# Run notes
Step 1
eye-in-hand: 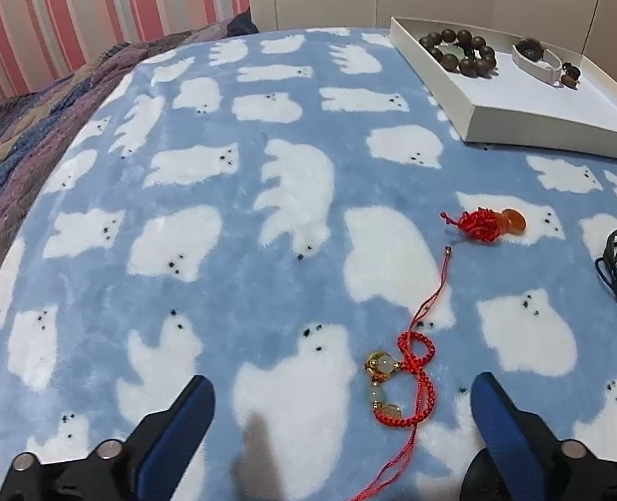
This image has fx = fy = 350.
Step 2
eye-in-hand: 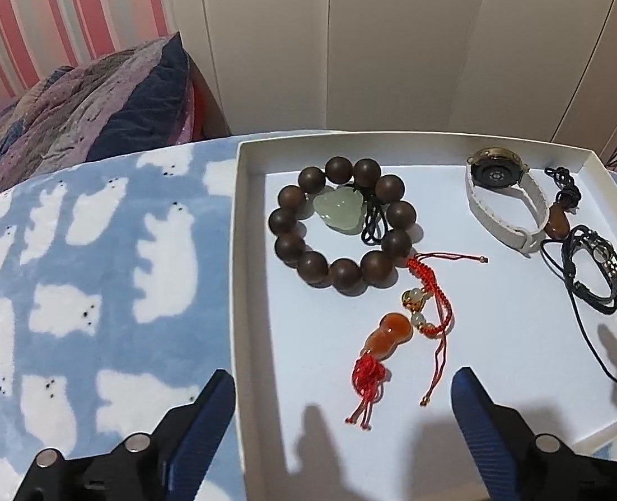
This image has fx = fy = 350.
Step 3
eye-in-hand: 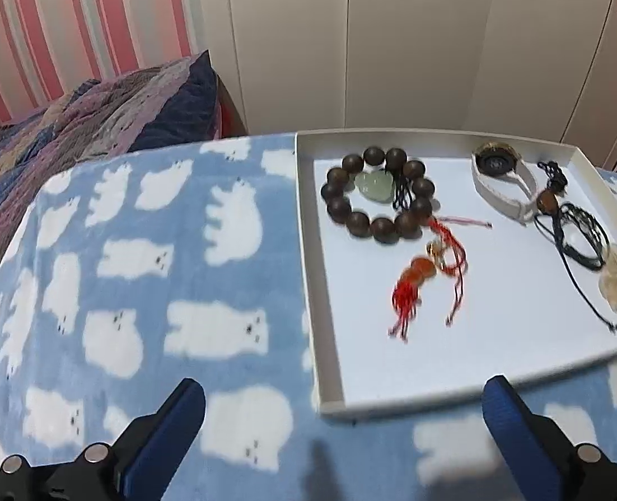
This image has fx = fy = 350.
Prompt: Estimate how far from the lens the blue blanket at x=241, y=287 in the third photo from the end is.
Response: 17.2 cm.

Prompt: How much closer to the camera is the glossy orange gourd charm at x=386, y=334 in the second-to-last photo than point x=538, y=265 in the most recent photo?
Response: 6.2 cm.

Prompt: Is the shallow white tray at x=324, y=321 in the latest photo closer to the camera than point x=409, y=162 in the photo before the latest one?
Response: Yes.

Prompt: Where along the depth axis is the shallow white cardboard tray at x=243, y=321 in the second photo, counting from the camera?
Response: 17.9 cm.

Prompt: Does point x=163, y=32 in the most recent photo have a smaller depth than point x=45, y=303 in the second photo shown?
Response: No.

